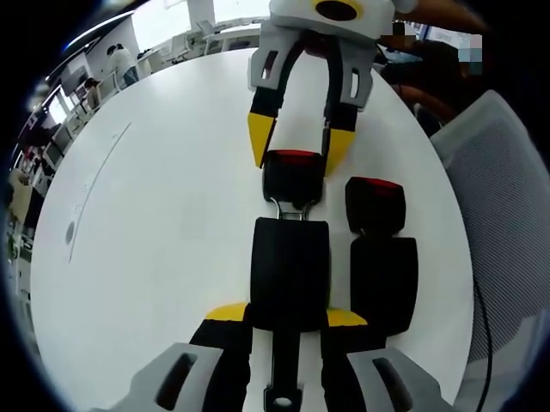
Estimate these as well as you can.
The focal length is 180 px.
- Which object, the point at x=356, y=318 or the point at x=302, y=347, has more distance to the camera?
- the point at x=302, y=347
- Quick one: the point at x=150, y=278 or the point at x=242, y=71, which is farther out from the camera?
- the point at x=242, y=71
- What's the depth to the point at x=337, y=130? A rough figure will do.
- 135 mm
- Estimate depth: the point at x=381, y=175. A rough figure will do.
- 175 mm
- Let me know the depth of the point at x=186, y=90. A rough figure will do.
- 264 mm
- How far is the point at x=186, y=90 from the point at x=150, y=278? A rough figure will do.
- 351 mm
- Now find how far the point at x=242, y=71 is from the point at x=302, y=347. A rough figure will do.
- 457 mm
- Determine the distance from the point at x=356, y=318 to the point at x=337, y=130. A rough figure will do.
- 138 mm
